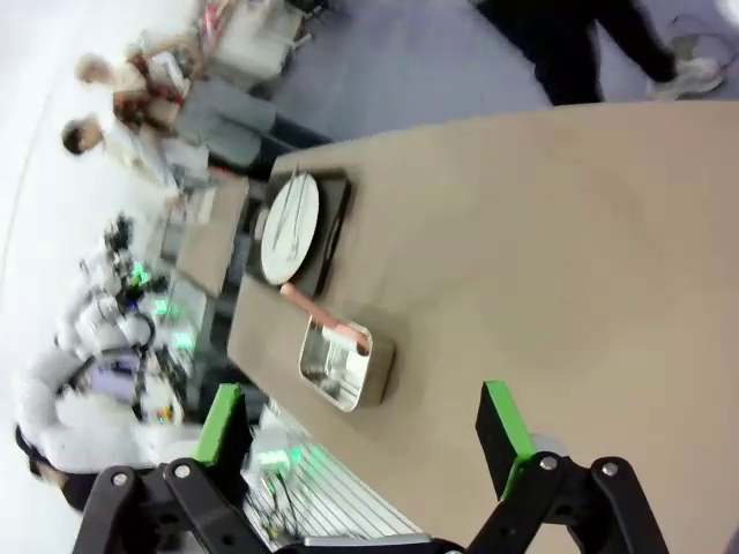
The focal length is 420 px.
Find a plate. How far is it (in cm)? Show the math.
Location: (278, 241)
Edge pixels: (272, 284), (307, 173)
Size in pixels = √((307 − 272)² + (284 − 173)²) = 116 px
Real size ≈ 26.8 cm
Distance from the camera = focal length × real size ÷ size in pixels = 420 × 26.8 ÷ 116 = 97.0 cm
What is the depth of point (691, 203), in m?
0.330
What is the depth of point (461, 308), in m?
0.545
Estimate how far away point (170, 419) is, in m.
2.070
